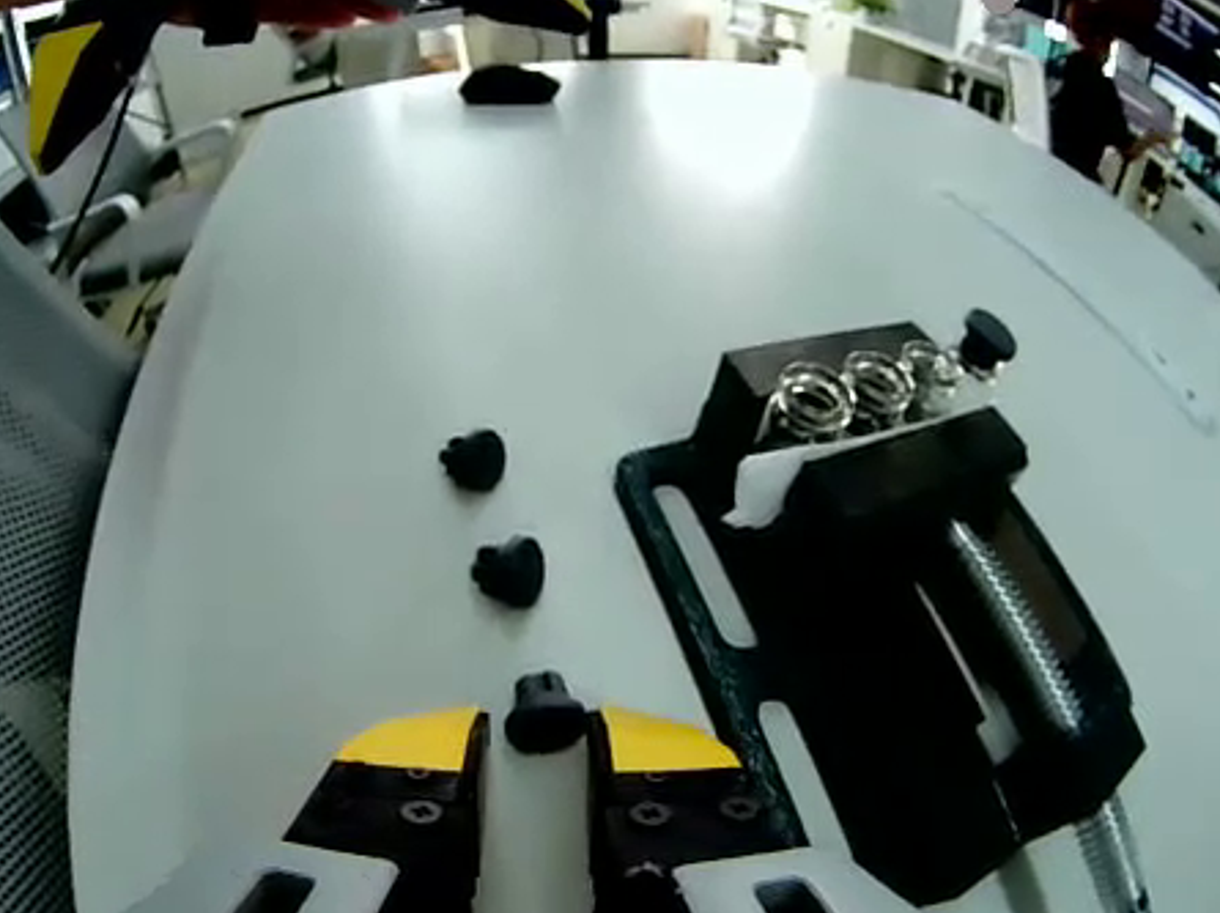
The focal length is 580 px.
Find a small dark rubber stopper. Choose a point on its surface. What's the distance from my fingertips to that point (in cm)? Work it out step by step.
Where the fingertips would meet: pixel (542, 707), depth ≈ 12.5 cm
Small dark rubber stopper: pixel (505, 571), depth ≈ 14.2 cm
Ahead = object depth - fingertip depth = 14.2 - 12.5 = 1.7 cm
Right of the fingertips ≈ -0.9 cm
Down from the fingertips ≈ -2.9 cm
Total distance = sqrt(ahead^2 + right^2 + down^2) = sqrt(1.7^2 + (-0.9)^2 + (-2.9)^2) = 3.5 cm
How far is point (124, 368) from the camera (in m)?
0.231
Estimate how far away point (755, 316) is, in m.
0.232
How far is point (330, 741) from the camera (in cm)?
12.3
